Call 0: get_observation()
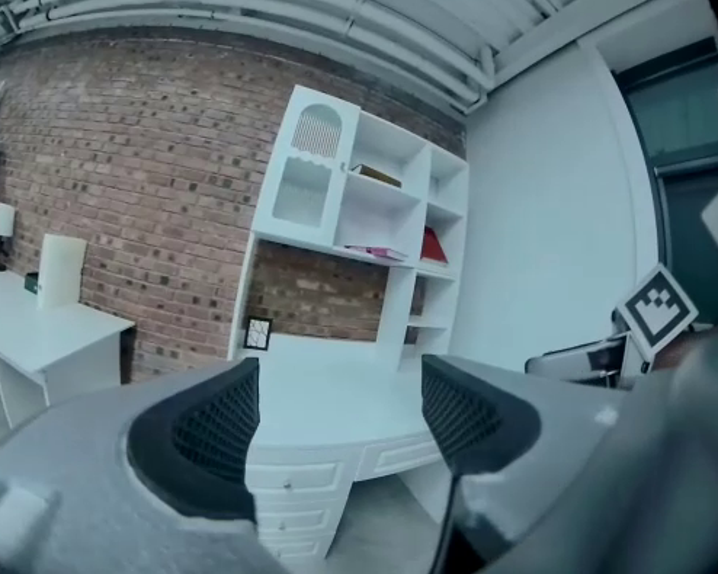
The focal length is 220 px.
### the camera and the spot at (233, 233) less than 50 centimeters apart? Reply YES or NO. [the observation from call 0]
NO

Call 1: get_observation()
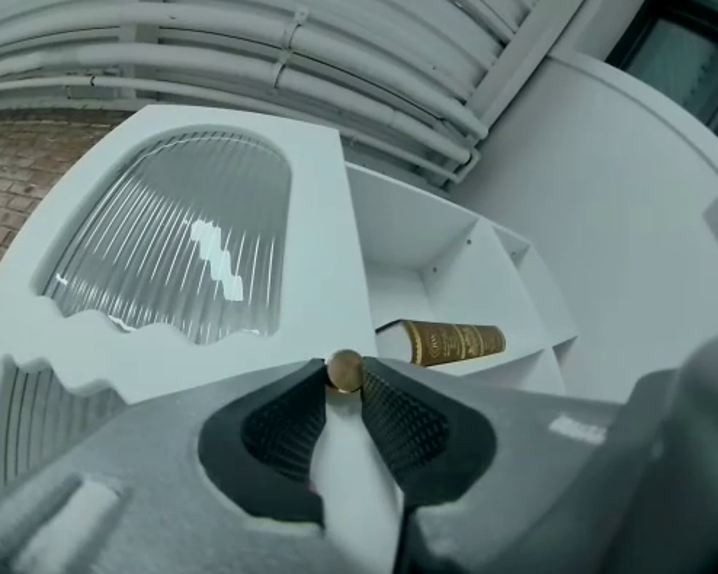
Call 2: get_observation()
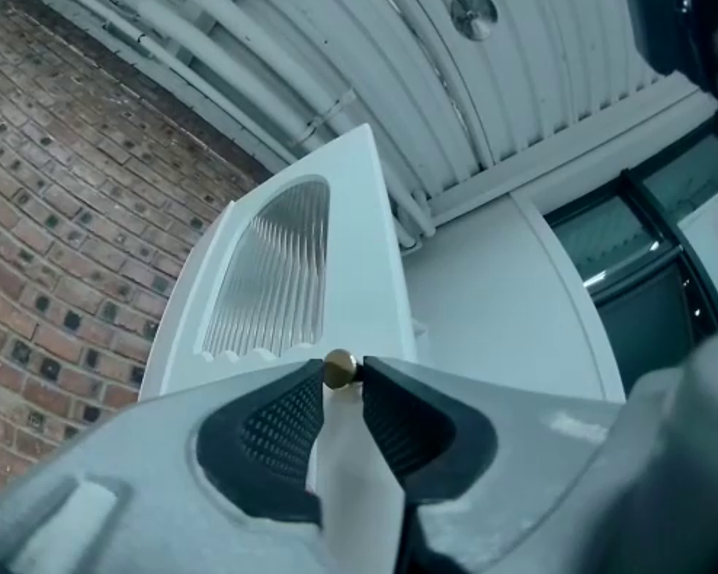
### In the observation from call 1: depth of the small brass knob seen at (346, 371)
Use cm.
It's about 11.7 centimeters away.

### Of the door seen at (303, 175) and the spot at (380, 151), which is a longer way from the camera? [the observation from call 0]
The farther one is the spot at (380, 151).

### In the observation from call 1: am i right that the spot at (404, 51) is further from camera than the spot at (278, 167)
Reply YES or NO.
YES

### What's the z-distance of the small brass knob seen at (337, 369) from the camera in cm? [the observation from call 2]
Around 11.5 centimeters.

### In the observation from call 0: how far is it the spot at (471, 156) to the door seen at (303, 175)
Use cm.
I get 139.7 centimeters.

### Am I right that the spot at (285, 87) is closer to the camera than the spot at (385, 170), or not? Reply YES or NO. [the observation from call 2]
YES

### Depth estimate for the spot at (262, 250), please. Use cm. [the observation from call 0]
Maybe 99.4 centimeters.

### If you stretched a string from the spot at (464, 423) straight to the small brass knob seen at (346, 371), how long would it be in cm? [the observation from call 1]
My estimate is 6.7 centimeters.

